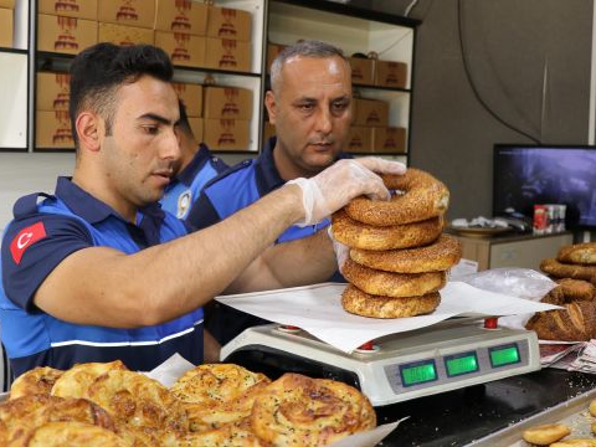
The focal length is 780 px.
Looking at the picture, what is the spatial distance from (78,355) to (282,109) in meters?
1.12

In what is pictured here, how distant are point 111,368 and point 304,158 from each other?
1415mm

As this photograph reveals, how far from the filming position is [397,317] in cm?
144

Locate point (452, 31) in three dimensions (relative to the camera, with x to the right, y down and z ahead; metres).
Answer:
(1.09, -1.36, 5.51)

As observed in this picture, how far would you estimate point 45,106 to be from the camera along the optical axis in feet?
11.5

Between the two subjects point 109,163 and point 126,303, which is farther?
point 109,163

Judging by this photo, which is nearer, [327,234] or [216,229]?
[216,229]

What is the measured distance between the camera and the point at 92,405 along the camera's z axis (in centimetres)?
91

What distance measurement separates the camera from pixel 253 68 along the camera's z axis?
438cm

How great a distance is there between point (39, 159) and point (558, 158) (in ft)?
10.1

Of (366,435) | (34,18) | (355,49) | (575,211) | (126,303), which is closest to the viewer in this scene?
(366,435)

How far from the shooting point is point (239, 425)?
3.55ft

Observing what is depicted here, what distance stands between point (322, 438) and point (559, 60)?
4524 mm

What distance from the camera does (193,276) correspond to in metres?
1.40

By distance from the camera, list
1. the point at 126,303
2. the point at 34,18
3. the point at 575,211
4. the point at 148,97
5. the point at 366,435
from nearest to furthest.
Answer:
the point at 366,435, the point at 126,303, the point at 148,97, the point at 34,18, the point at 575,211

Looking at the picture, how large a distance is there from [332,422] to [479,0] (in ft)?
15.9

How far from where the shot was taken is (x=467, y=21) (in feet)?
17.8

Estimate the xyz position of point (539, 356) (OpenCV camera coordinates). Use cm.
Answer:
(48, 26, 154)

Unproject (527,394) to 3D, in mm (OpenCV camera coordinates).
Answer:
(438, 327, 1492)

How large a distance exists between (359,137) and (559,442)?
405 cm

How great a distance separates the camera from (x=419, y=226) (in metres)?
1.52

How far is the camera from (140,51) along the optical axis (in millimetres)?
1699

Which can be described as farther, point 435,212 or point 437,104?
point 437,104
